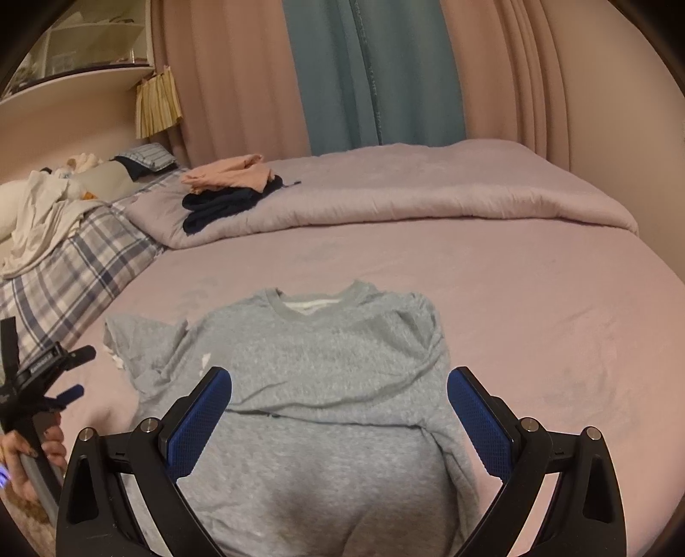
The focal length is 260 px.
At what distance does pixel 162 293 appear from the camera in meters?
0.542

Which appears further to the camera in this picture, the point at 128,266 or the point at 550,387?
the point at 128,266

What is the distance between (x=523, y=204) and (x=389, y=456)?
609 mm

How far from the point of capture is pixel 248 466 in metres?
0.203

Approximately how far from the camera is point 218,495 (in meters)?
0.174

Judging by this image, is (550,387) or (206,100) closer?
(550,387)

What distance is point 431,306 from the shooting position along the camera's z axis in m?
0.335

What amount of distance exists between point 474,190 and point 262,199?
1.875 feet

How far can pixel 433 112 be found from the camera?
3.338 ft

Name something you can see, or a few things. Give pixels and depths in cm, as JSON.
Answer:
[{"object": "dark navy garment", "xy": [223, 205], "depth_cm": 68.4}, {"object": "peach garment", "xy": [226, 175], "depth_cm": 65.7}, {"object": "rolled pink duvet", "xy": [407, 201], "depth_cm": 56.1}, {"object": "pink bed sheet", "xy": [556, 325], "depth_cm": 26.7}]

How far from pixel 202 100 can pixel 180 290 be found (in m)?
1.312

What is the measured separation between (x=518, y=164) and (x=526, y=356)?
2.692 ft

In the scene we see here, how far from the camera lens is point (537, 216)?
0.502 metres

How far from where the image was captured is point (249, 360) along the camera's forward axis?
323 mm

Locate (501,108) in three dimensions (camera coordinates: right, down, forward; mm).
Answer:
(809, -950, 906)

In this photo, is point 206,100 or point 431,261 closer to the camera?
point 431,261

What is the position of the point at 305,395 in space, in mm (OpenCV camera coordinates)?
(-39, 106, 266)

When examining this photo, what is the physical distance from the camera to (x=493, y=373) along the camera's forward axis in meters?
0.245
